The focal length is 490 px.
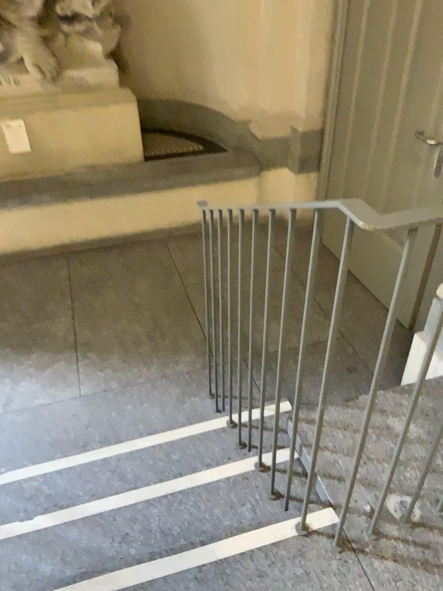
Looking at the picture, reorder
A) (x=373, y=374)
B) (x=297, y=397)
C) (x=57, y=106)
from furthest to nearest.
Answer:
(x=57, y=106) > (x=297, y=397) > (x=373, y=374)

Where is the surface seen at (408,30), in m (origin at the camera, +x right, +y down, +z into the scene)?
(0.87, -1.23, 2.29)

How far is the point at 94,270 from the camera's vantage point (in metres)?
3.36

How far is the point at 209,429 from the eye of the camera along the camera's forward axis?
209 centimetres

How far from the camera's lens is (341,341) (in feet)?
8.65

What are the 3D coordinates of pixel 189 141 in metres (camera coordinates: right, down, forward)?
(-0.27, -1.23, 3.96)

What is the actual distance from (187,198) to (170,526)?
2.58m

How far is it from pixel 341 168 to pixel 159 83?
71.6 inches

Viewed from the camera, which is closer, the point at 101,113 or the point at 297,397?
the point at 297,397

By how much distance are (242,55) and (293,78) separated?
424 millimetres

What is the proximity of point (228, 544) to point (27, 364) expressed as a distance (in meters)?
1.69

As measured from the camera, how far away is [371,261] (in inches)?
121

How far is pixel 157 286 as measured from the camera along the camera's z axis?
3.19m

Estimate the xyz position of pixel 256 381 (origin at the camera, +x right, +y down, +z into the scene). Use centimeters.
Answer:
(15, 40, 224)

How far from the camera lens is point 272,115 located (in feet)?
11.5

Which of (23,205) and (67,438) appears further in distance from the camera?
(23,205)

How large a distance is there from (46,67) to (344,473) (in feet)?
9.88

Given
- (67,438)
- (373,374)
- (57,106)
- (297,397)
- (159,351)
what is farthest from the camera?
(57,106)

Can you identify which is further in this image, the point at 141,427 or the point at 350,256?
the point at 350,256

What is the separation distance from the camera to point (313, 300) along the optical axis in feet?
9.91

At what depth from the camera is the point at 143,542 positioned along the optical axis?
1517 millimetres

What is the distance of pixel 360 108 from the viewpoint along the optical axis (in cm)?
281

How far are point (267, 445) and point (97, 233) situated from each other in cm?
223
